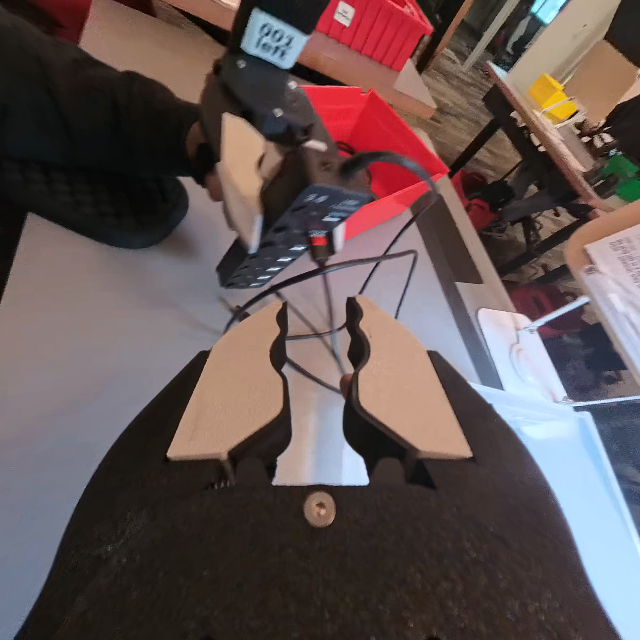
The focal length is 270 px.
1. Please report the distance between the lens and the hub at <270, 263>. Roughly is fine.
about 215 millimeters
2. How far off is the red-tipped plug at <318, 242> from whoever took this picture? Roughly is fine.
about 180 millimeters
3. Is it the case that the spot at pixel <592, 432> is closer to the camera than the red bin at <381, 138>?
yes
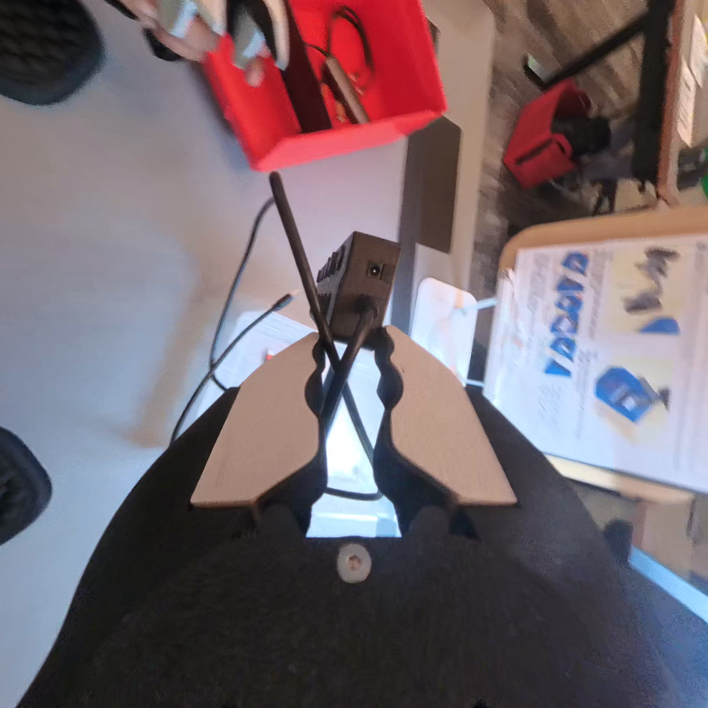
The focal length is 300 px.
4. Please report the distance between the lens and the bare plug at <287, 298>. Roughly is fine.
about 423 millimeters
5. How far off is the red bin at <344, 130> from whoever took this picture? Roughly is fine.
about 359 millimeters
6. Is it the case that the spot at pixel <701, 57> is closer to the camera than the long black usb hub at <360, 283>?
no
